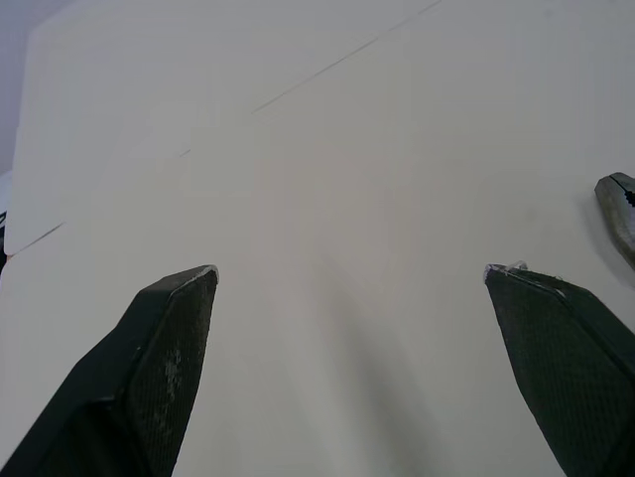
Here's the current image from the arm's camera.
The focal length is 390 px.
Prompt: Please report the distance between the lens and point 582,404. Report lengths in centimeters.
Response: Close to 6.5 cm.

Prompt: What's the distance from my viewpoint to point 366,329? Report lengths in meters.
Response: It's 0.179 m away.

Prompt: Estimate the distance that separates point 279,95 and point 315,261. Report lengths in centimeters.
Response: Somewhere around 14.8 cm.

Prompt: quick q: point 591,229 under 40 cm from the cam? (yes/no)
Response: yes

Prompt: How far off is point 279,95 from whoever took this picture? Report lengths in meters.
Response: About 0.289 m.

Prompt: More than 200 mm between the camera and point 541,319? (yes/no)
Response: no

